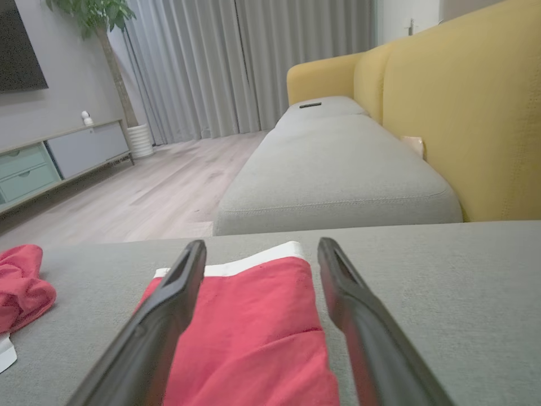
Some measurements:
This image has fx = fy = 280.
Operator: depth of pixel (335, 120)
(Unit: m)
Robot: It's about 1.33 m away.
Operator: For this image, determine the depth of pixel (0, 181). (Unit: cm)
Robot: That's 171 cm.
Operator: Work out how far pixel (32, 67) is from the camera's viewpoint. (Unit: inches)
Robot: Looks like 89 in.
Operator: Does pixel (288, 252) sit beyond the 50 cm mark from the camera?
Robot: No.
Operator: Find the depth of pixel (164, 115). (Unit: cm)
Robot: Somewhere near 391 cm.
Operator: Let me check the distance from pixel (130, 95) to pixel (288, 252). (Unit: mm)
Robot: Around 3993 mm, point to point.
